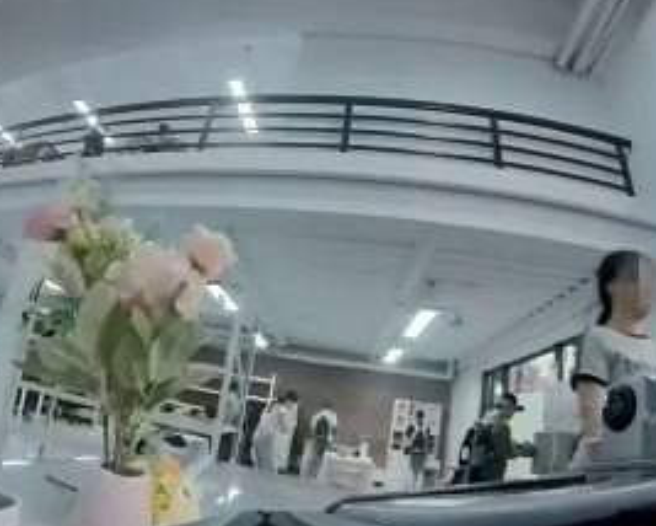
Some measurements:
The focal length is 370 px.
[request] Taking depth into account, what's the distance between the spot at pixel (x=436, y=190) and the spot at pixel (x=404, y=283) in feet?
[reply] Approx. 4.7 feet
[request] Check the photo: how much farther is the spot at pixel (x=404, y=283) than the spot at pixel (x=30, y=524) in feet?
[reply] Approx. 12.0 feet
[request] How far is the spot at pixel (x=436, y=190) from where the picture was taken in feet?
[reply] Approx. 8.6 feet
